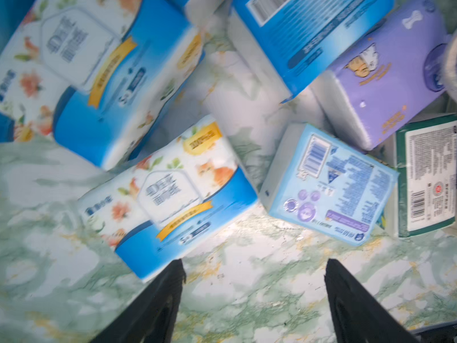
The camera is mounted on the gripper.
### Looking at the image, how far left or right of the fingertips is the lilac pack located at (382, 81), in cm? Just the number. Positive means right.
13.0

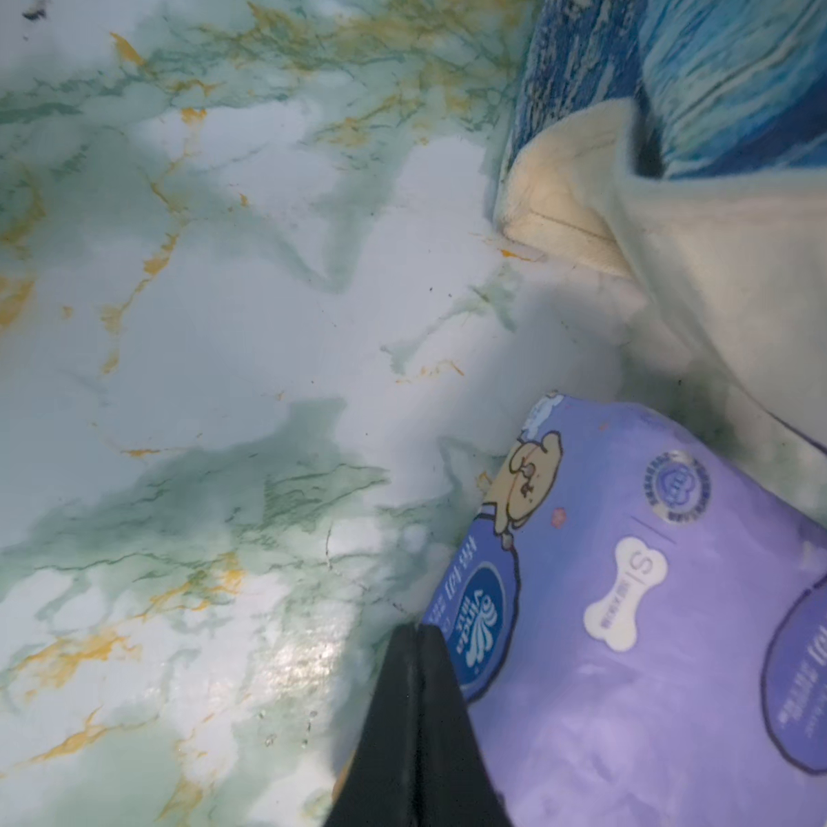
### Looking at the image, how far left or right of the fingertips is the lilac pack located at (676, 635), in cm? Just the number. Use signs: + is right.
5.9

